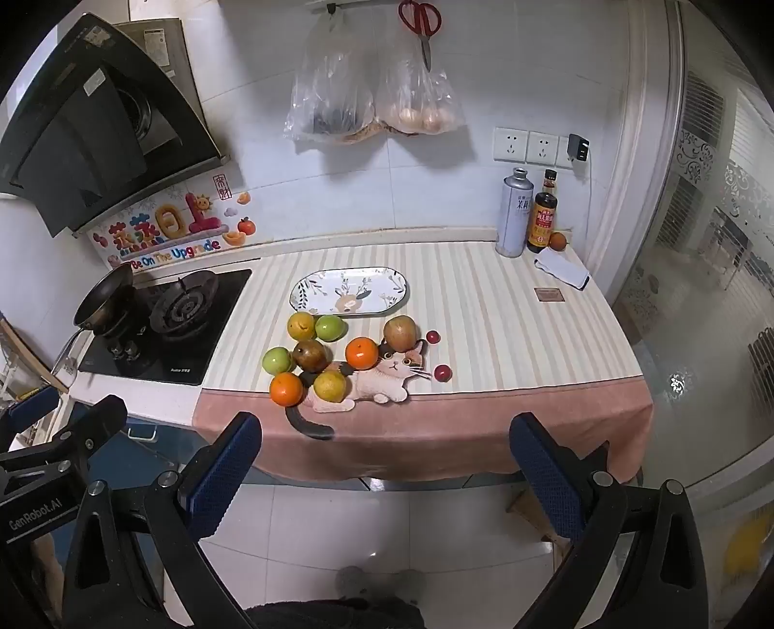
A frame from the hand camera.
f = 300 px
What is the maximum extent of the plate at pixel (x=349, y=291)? 29 cm
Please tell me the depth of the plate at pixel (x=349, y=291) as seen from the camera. 72 cm
